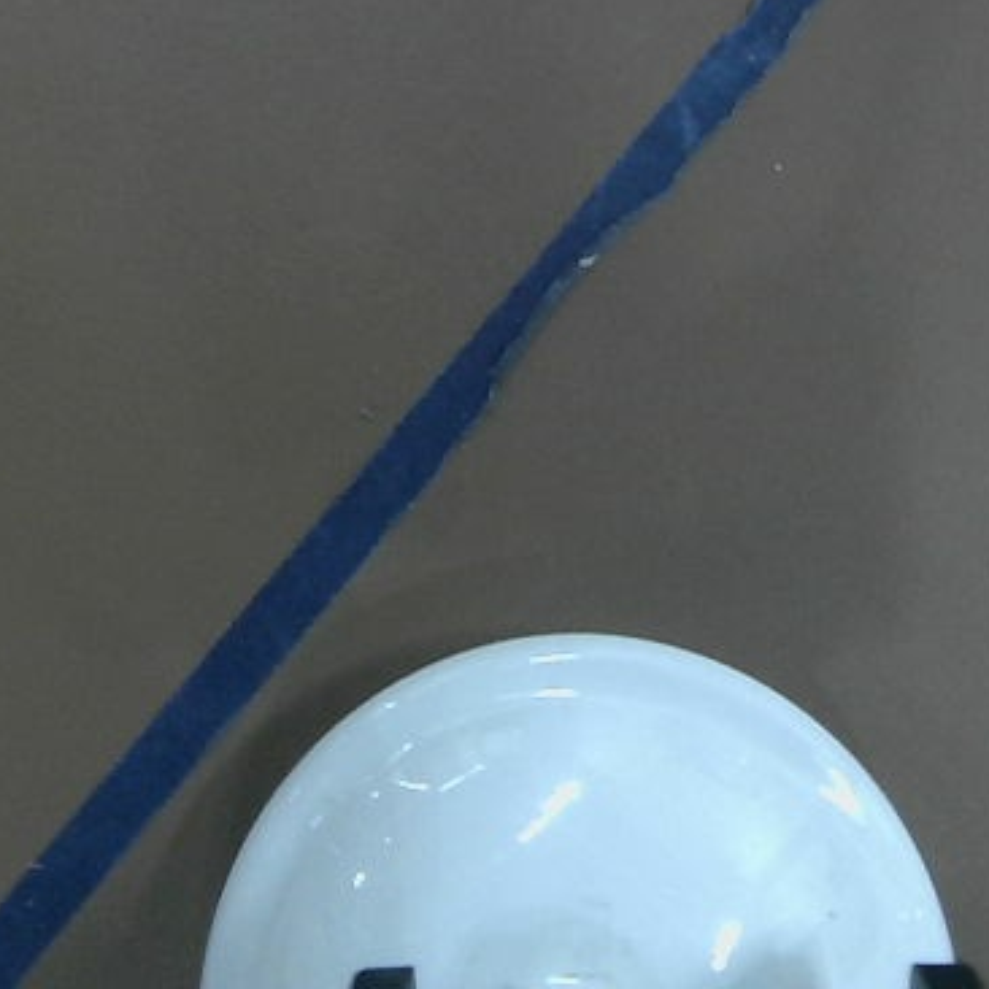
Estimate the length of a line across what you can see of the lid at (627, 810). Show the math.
Real size: about 9.2 cm
Edge pixels: (260, 810), (895, 810)
Apparent size = 895 - 260 = 635 px
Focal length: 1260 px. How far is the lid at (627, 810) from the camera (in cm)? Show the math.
Distance from the camera = focal length * real size / apparent size = 1260 * 9.2 / 635 = 18.3 cm
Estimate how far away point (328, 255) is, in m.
0.197
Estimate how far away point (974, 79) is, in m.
0.198
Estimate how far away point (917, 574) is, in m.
0.192
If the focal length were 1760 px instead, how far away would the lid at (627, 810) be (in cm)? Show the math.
Distance from the camera = focal length * real size / apparent size = 1760 * 9.2 / 635 = 25.5 cm
